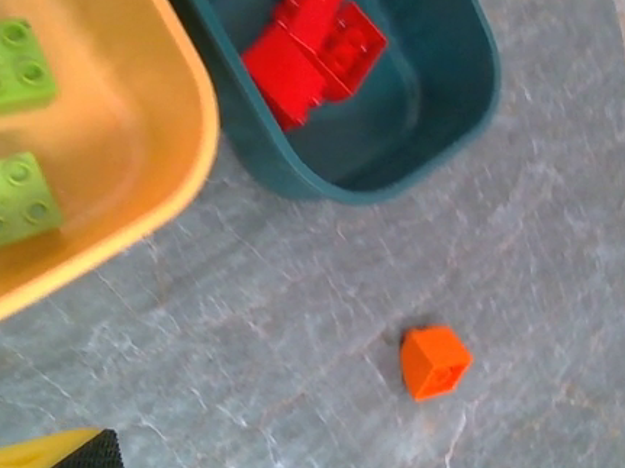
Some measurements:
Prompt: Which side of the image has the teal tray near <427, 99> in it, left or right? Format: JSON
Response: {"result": "right"}

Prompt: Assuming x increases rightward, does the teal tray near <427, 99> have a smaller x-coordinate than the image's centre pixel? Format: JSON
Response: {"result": "no"}

